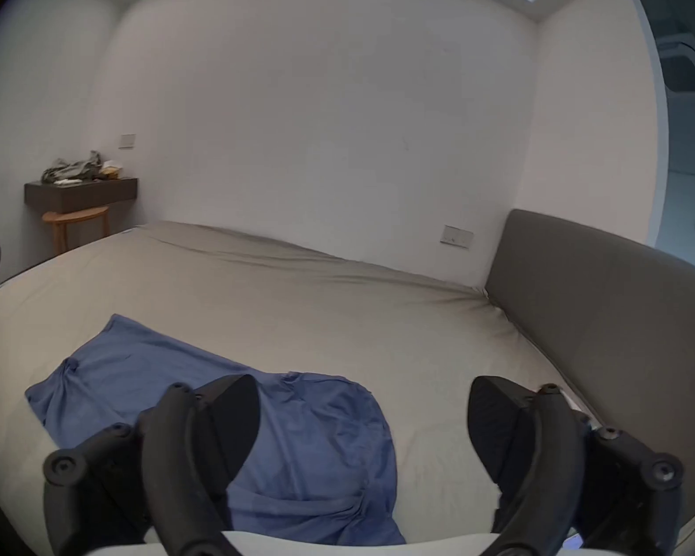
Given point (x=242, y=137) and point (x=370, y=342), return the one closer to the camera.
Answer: point (x=370, y=342)
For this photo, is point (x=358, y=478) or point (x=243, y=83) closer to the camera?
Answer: point (x=358, y=478)
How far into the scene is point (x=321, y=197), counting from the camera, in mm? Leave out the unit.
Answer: 1213
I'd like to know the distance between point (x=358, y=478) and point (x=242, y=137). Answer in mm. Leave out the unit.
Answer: 1433
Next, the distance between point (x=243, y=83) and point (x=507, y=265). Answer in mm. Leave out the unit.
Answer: 1694
